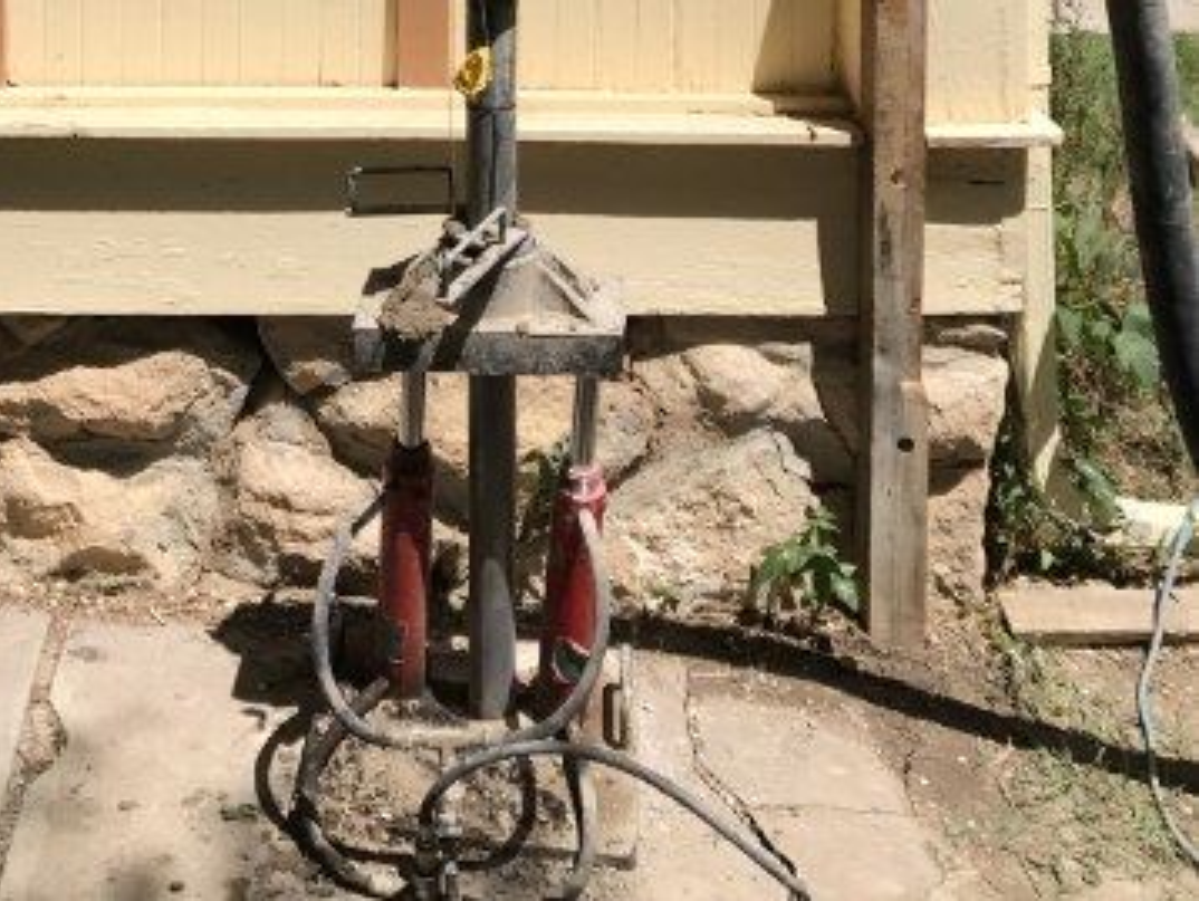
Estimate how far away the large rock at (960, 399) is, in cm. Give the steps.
Edges: (964, 349), (964, 464)
Physical size: about 24.7 cm
Apparent size = 464 - 349 = 115 px
Focal length: about 2240 px
Depth = focal length * physical size / apparent size = 2240 * 24.7 / 115 = 481.1 cm
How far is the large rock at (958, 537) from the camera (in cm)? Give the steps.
Edges: (959, 469), (956, 601)
Physical size: about 28.8 cm
Apparent size = sqrt((959 - 956)^2 + (601 - 469)^2) = 132 px
Depth = focal length * physical size / apparent size = 2240 * 28.8 / 132 = 488.7 cm
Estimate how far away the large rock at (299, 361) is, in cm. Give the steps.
Edges: (260, 343), (350, 343)
Physical size: about 19.1 cm
Apparent size = 350 - 260 = 90 px
Depth = focal length * physical size / apparent size = 2240 * 19.1 / 90 = 475.4 cm
